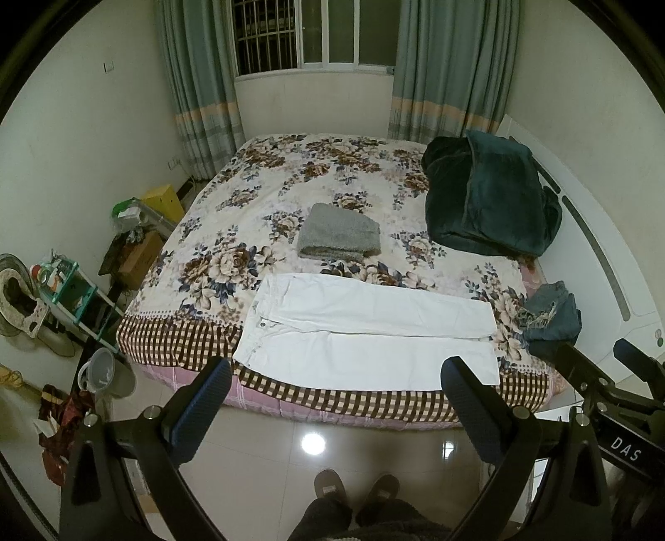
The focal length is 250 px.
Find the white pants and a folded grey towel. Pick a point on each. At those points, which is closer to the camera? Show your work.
White pants: at (366, 337), depth ≈ 76.6 cm
Folded grey towel: at (339, 233), depth ≈ 94.0 cm
Comparison: 76.6 < 94.0
Closer: white pants
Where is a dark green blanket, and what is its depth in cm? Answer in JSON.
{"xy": [491, 200], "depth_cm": 88.3}
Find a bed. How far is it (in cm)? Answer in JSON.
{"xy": [175, 346], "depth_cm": 72.7}
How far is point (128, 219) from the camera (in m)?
1.270
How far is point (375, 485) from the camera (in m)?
0.812
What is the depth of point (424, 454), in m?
0.904
